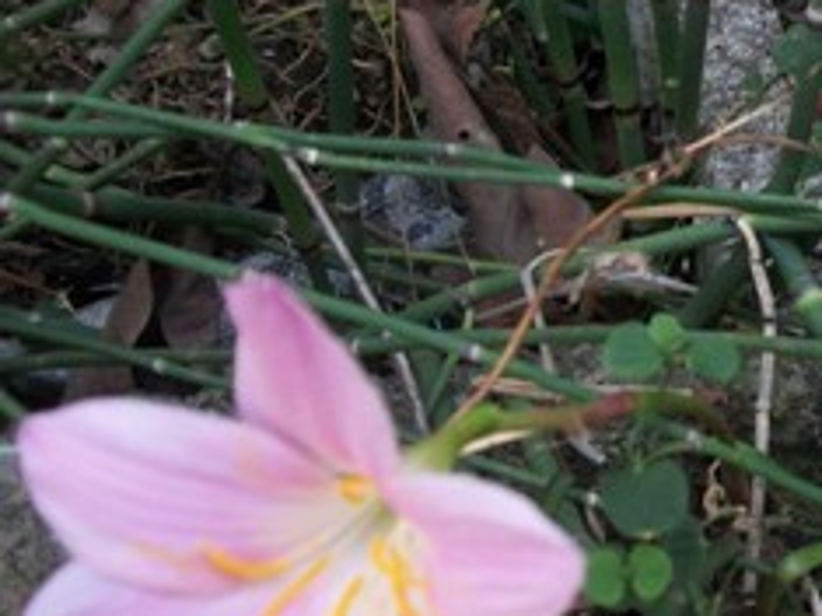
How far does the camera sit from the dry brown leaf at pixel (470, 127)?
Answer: Depth: 755 mm.
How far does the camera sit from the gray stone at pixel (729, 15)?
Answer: Depth: 786 mm.
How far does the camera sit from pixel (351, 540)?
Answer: Depth: 450 mm.
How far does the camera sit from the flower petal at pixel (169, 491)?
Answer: Depth: 426 mm.
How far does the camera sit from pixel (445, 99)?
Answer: Depth: 769 mm.
